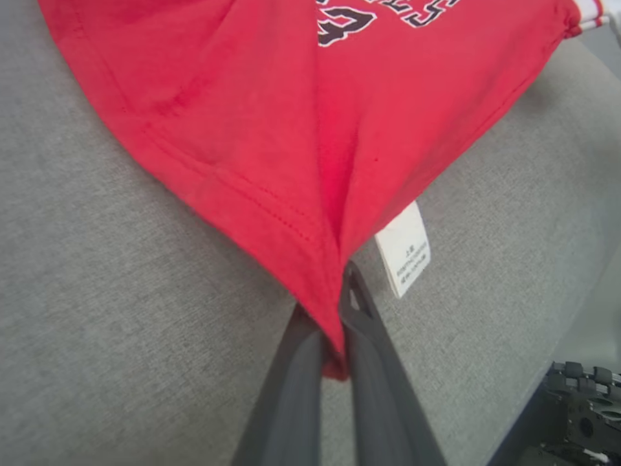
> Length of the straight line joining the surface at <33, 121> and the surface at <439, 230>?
Approximately 20.9 centimeters
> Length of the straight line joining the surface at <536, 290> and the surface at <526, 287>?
Approximately 0.9 centimeters
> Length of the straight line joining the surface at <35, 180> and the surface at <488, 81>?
Approximately 23.6 centimeters
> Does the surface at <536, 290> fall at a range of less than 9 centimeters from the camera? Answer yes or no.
No
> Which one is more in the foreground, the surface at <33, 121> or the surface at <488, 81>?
The surface at <33, 121>
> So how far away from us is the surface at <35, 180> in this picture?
Approximately 13.8 centimeters
